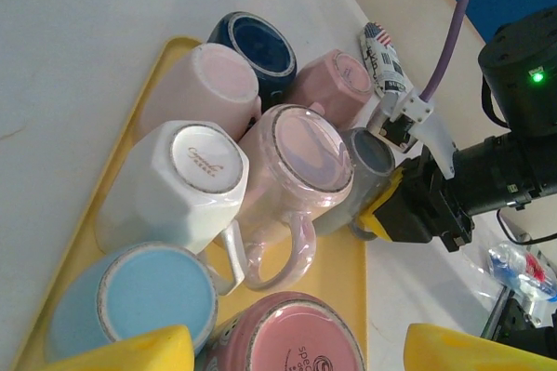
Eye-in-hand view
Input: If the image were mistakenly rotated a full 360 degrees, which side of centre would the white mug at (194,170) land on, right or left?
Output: Left
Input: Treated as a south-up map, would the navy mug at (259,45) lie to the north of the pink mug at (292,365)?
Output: No
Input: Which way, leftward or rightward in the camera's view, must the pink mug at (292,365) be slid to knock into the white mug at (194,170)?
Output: Leftward
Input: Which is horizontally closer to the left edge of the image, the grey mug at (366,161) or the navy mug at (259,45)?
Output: The navy mug
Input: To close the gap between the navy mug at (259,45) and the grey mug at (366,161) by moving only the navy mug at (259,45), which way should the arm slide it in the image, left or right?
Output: Right
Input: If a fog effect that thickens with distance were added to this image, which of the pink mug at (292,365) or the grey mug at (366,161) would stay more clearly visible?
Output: The pink mug
